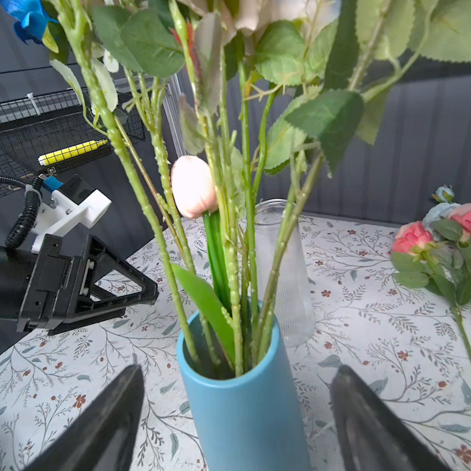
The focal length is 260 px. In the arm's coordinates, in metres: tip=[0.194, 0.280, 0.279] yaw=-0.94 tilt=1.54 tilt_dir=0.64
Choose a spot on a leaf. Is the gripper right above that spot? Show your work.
Leaf: at (323, 126)
Going straight down, the gripper lands: below the image
Gap right in the image ≈ 0.047 m
Gap up in the image ≈ 0.044 m
Image right, in the arm's axes = (cos(yaw), sin(yaw)) = (cos(-0.94), sin(-0.94)) = (0.590, -0.808)
Image up, in the arm's axes = (-sin(yaw), cos(yaw)) = (0.808, 0.590)
Move = gap right · image right + gap up · image up = 0.047 · (0.590, -0.808) + 0.044 · (0.808, 0.590) = (0.063, -0.012) m
Goal = tip + move = (0.194, 0.280) + (0.063, -0.012) = (0.257, 0.268) m
Distance to move = √(0.063² + (-0.012)²) = 0.064 m
Lined up (within 0.02 m)? 0.064 ≥ 0.02, so no
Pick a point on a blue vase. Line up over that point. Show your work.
Blue vase: at (245, 411)
Going straight down, the gripper lands: below the image
Gap right in the image ≈ -0.009 m
Gap up in the image ≈ 0.031 m
Image right, in the arm's axes = (cos(yaw), sin(yaw)) = (cos(-0.94), sin(-0.94)) = (0.590, -0.808)
Image up, in the arm's axes = (-sin(yaw), cos(yaw)) = (0.808, 0.590)
Move = gap right · image right + gap up · image up = -0.009 · (0.590, -0.808) + 0.031 · (0.808, 0.590) = (0.020, 0.026) m
Goal = tip + move = (0.194, 0.280) + (0.020, 0.026) = (0.214, 0.306) m
Distance to move = √(0.020² + 0.026²) = 0.033 m
Lined up already (within 0.02 m)? 0.033 ≥ 0.02, so no
